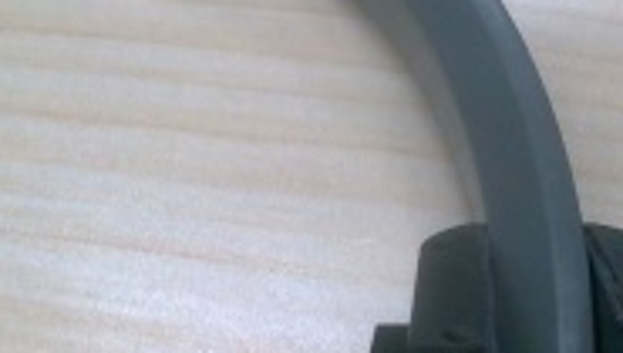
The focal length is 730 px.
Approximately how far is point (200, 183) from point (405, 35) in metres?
0.046

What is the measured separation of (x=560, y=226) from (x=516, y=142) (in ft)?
0.044

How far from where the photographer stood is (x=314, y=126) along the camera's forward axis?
14.0cm

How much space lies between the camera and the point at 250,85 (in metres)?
0.148

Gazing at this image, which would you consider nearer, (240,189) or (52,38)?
(240,189)

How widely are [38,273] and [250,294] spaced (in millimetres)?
38

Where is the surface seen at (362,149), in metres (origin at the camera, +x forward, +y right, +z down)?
(0.136, 0.010, -0.005)

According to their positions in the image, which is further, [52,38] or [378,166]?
[52,38]

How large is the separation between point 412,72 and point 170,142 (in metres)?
0.047

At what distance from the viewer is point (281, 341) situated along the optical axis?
0.121 metres

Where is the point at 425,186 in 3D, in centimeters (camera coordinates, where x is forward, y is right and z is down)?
(12.9, 2.0, 0.2)

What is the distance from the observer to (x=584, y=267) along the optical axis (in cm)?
8.4

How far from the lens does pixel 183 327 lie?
4.95 inches

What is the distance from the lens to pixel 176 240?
0.440ft

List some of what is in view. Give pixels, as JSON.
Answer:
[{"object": "grey ring", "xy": [459, 48]}]

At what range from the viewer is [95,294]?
132mm

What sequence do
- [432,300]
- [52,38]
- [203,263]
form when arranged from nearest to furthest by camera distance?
[432,300]
[203,263]
[52,38]

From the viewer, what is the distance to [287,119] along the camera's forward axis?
0.467ft
